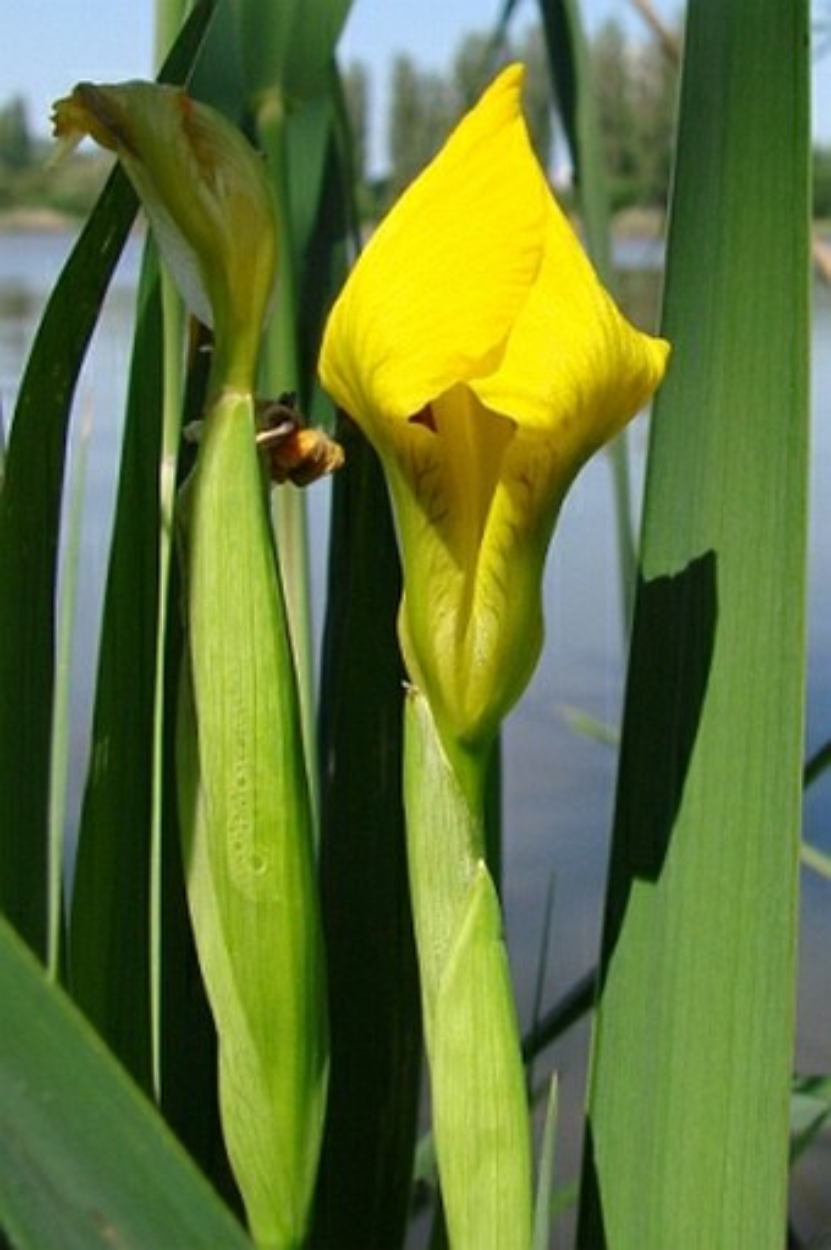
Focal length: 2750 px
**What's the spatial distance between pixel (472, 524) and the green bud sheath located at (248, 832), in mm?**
about 40 millimetres

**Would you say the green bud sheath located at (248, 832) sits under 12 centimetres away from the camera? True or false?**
false

